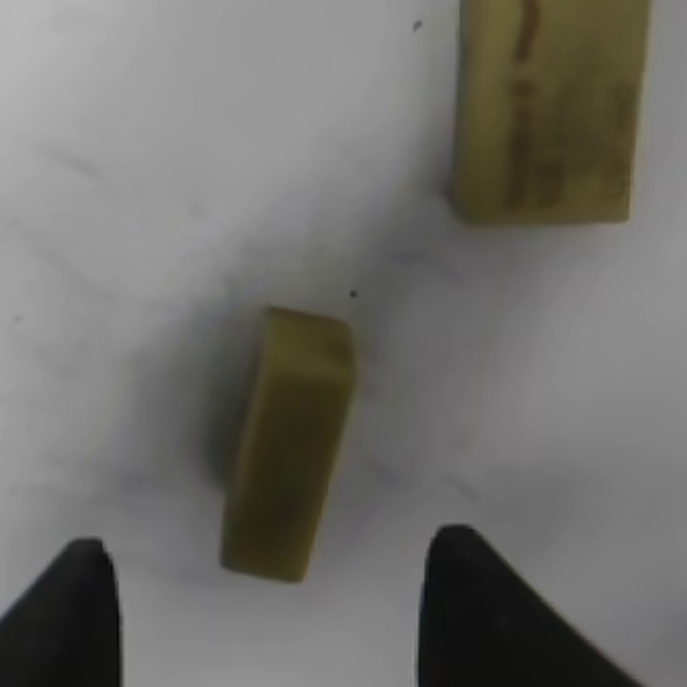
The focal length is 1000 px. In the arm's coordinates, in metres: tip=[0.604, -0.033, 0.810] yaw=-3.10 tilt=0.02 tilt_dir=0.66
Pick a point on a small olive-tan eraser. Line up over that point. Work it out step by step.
Small olive-tan eraser: at (286, 443)
Where the gripper would land: (275, 526)
Gap right in the image: about 0.001 m
Gap up in the image: about 0.013 m
Image right, in the arm's axes = (cos(yaw), sin(yaw)) = (cos(-3.10), sin(-3.10)) = (-0.999, -0.042)
Image up, in the arm's axes = (-sin(yaw), cos(yaw)) = (0.042, -0.999)
Move = gap right * image right + gap up * image up = 0.001 * (-0.999, -0.042) + 0.013 * (0.042, -0.999) = (0.000, -0.013) m
Goal = tip + move = (0.604, -0.033) + (0.000, -0.013) = (0.604, -0.046) m
Distance to move = sqrt(0.000^2 + (-0.013)^2) = 0.013 m
Lined up to begin with (within 0.02 m)? 0.013 < 0.02, so yes
